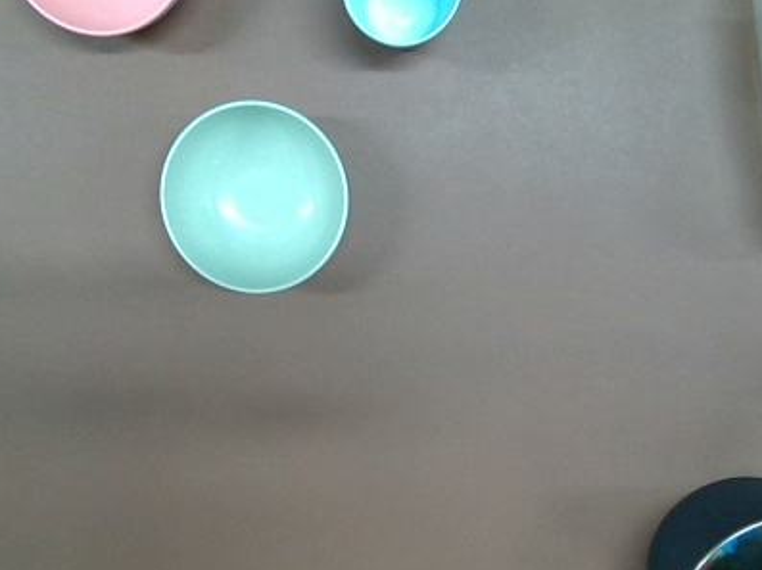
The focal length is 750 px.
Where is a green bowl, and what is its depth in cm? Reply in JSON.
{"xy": [250, 181], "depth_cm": 56.7}
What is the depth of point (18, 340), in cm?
62.3
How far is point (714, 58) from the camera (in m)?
0.55
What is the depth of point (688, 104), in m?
0.56
